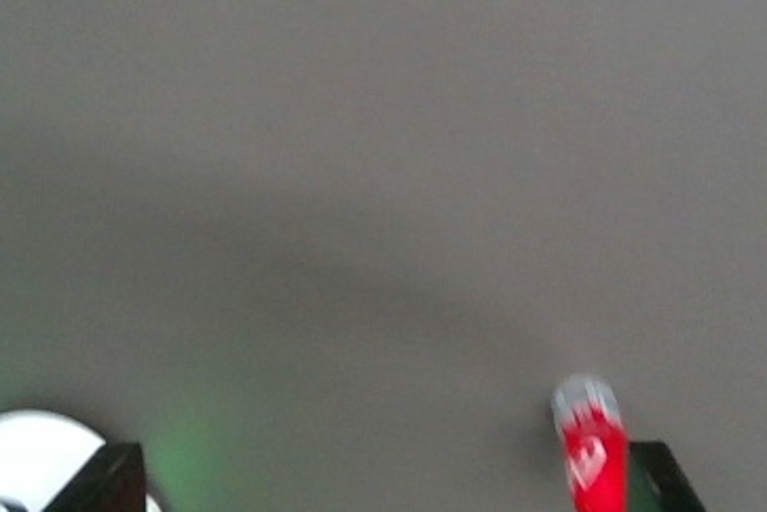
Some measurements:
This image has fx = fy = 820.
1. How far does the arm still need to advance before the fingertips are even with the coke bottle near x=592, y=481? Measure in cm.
36.6cm.
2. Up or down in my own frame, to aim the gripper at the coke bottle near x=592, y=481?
Down.
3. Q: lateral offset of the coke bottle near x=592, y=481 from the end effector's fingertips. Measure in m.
Right by 0.118m.
